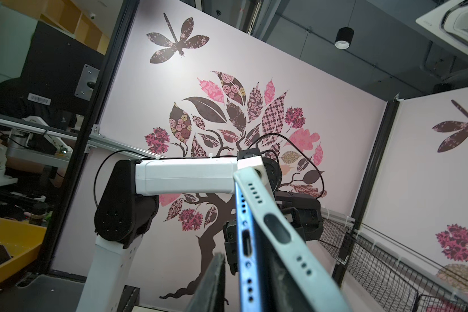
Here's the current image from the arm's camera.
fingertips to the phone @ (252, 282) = 3 centimetres
